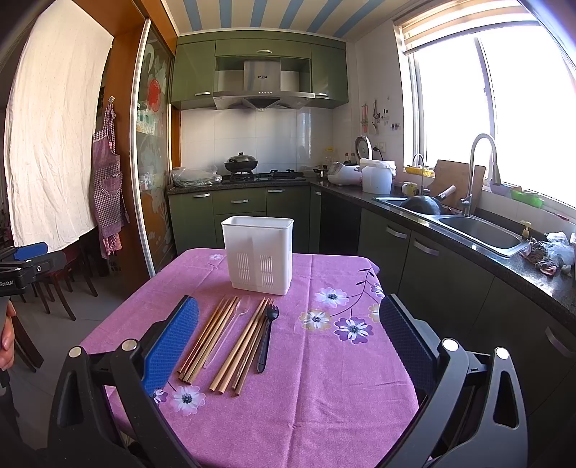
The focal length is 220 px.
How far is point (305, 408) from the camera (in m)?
0.224
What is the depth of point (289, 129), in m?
2.267
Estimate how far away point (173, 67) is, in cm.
143.7
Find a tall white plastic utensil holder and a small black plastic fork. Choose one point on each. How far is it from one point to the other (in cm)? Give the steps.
Tall white plastic utensil holder: at (257, 252), depth: about 44.7 cm
Small black plastic fork: at (267, 334), depth: about 35.9 cm
Difference in the image plane: about 14.1 cm
Depth difference = 44.7 - 35.9 = 8.8 cm
Distance = sqrt(difference in the image plane^2 + depth difference^2) = sqrt(14.1^2 + 8.8^2) = 16.6 cm
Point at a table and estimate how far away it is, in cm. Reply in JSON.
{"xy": [324, 413], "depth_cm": 21.6}
